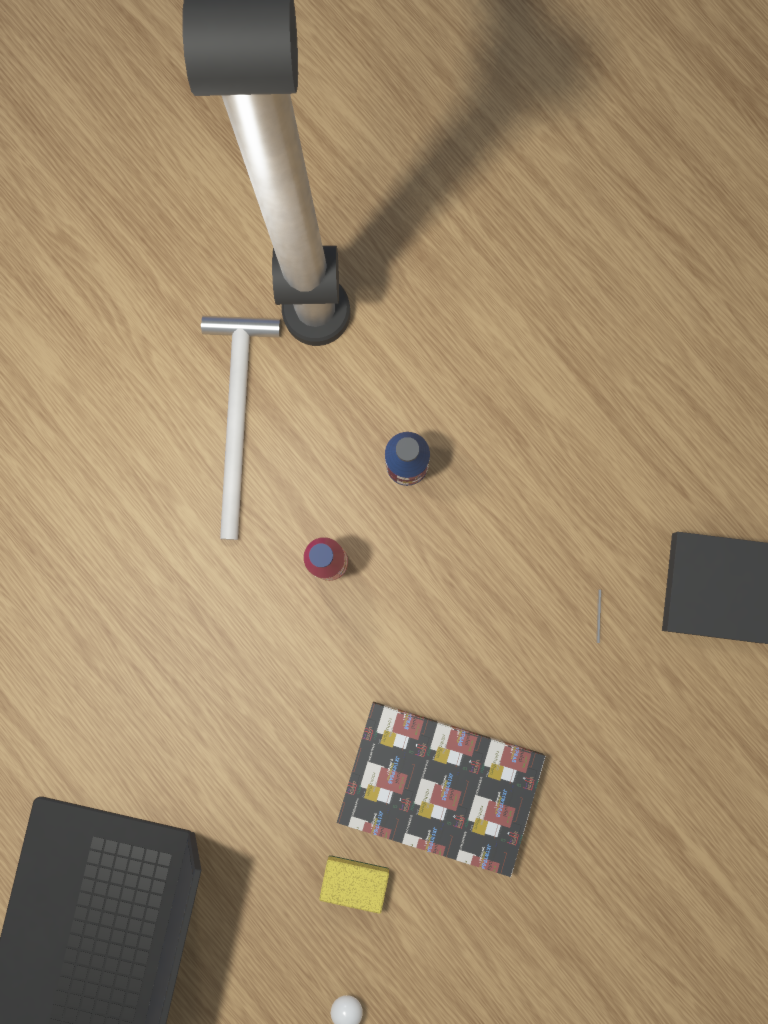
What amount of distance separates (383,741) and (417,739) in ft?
0.152

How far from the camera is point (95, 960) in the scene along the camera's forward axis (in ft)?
5.286

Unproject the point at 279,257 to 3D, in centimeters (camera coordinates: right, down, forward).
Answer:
(-12.1, -29.5, 137.8)

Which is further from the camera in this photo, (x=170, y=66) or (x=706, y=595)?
(x=170, y=66)

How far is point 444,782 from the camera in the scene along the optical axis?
160.5 cm

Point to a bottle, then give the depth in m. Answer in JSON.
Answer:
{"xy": [325, 559], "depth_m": 1.499}

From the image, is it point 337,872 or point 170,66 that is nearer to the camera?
point 337,872

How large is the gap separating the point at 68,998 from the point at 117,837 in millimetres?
223

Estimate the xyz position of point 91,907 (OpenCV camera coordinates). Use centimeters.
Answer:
(-39.8, 53.9, 161.9)

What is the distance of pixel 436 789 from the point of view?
1.605 meters

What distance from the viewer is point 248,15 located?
0.878m

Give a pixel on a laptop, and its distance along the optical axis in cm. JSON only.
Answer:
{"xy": [96, 918], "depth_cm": 161.6}

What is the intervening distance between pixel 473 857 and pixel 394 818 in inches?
4.63

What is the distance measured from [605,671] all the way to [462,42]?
0.930 metres

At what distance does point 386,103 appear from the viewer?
5.667ft

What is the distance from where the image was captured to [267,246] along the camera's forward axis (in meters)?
1.711

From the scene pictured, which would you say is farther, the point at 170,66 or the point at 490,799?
the point at 170,66

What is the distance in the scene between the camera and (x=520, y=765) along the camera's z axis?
1606 mm

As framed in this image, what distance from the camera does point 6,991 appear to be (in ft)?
5.283
